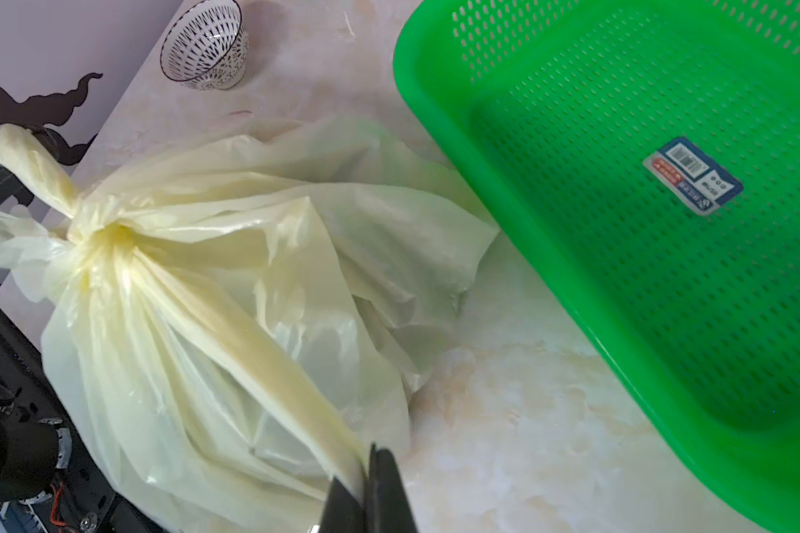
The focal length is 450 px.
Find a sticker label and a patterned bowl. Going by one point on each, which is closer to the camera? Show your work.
Sticker label: at (695, 178), depth ≈ 32.0 cm
Patterned bowl: at (203, 48), depth ≈ 56.5 cm
Comparison: 32.0 < 56.5
Answer: sticker label
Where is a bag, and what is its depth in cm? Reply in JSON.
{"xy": [288, 219], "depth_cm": 16.3}
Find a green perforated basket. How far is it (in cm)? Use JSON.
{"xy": [717, 6], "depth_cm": 34.5}
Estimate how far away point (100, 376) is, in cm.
14.5
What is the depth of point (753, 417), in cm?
26.3
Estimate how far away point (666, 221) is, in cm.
31.7
